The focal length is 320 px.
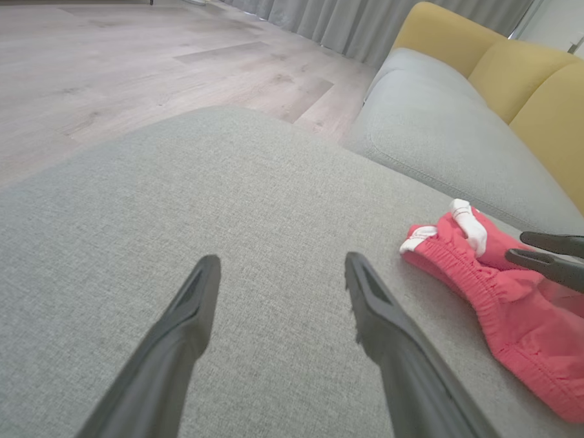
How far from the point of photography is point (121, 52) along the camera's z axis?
145.2cm

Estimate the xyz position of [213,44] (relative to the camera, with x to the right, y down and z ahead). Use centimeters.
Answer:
(-50.7, -112.5, 206.1)

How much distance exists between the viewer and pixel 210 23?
252.9cm

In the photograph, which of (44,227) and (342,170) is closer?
(44,227)

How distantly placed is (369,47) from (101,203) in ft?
12.38

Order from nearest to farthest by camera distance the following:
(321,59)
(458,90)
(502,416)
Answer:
(502,416) < (458,90) < (321,59)

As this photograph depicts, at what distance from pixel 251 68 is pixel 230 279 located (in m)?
1.97

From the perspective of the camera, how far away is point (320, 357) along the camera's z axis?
0.19 meters

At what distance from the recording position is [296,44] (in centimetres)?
301.8

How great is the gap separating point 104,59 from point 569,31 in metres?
2.63

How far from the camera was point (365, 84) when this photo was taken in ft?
8.73

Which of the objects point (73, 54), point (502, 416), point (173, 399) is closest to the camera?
point (173, 399)

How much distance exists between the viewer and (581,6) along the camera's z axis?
6.423 ft

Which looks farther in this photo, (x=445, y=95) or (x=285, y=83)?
(x=285, y=83)

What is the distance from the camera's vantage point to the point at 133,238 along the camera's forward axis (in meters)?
0.21

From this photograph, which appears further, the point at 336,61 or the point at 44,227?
the point at 336,61

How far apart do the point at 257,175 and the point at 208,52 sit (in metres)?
1.90

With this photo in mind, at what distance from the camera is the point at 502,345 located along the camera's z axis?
0.22 metres

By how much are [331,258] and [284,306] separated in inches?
2.53

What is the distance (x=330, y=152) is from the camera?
433 mm

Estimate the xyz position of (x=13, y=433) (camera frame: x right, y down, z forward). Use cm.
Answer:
(-12.6, 9.7, 12.6)

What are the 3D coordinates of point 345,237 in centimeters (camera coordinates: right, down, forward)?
(4.7, 1.6, 27.9)

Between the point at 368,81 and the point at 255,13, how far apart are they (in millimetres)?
1659
